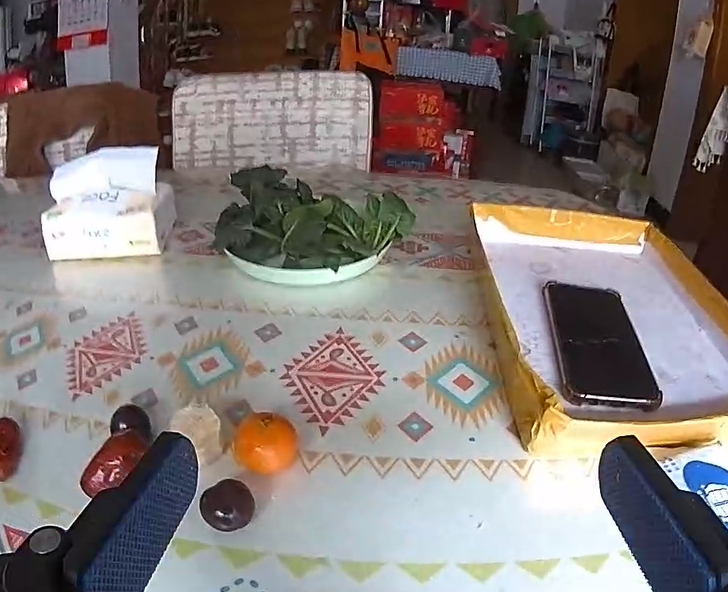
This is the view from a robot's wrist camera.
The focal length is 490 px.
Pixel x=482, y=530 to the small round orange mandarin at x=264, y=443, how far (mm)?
126 mm
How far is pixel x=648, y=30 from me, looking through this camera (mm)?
2841 mm
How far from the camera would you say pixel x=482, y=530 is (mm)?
235 mm
